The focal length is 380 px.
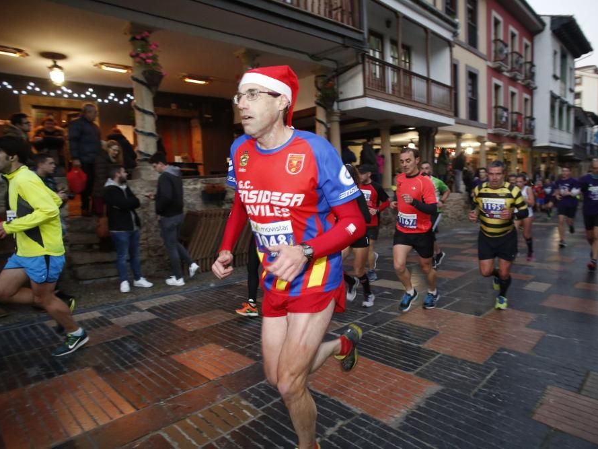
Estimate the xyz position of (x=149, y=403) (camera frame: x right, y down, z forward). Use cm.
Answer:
(-115, 137, 294)

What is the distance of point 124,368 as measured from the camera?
356 centimetres

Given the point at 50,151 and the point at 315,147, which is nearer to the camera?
the point at 315,147

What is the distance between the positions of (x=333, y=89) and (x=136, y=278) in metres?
7.45

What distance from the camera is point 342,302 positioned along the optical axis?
89.8 inches

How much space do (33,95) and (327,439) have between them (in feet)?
38.1

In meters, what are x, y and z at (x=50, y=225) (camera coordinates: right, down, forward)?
(-2.41, 0.01, 3.72)

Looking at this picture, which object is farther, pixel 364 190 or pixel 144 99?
pixel 144 99

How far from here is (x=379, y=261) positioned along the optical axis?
8.38m

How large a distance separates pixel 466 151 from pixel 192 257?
2110 centimetres

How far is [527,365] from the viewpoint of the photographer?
11.0 ft

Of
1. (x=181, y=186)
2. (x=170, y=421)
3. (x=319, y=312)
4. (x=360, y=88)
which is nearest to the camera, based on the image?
(x=319, y=312)

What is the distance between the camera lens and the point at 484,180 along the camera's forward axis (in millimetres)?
11673

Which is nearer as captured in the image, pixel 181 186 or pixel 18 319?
pixel 18 319

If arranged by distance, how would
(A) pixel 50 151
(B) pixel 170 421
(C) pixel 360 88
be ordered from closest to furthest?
(B) pixel 170 421 < (A) pixel 50 151 < (C) pixel 360 88

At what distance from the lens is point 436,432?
248 centimetres

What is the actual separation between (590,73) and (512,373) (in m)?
59.3

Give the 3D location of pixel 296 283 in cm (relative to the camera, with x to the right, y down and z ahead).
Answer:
(-1, 31, 202)

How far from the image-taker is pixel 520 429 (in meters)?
2.47

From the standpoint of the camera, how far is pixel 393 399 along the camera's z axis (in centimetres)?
288

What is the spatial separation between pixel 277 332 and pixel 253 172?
0.90 metres

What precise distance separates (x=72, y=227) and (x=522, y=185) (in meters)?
9.97

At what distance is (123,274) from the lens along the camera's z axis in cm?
614
